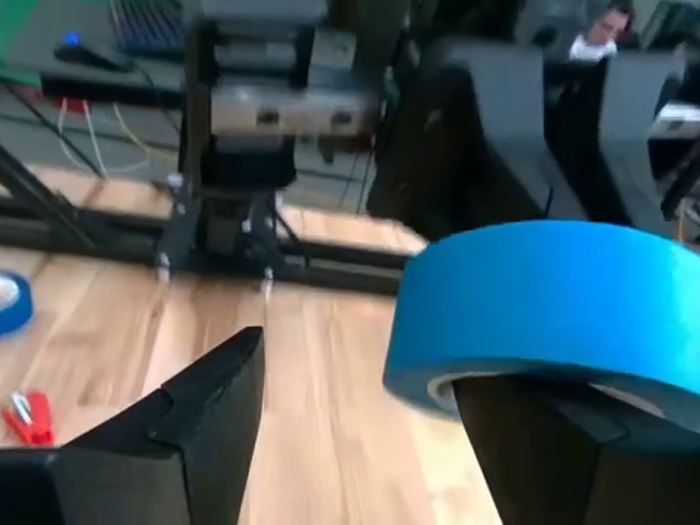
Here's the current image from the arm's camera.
farther item, the surface at [98, 247] vs the surface at [444, 171] = the surface at [98, 247]
the surface at [37, 293] distance from viewpoint = 405 millimetres
farthest of the surface at [48, 76] and the surface at [544, 171] = the surface at [48, 76]
the surface at [235, 393] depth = 80 millimetres
the surface at [88, 452] camera distance = 38 millimetres
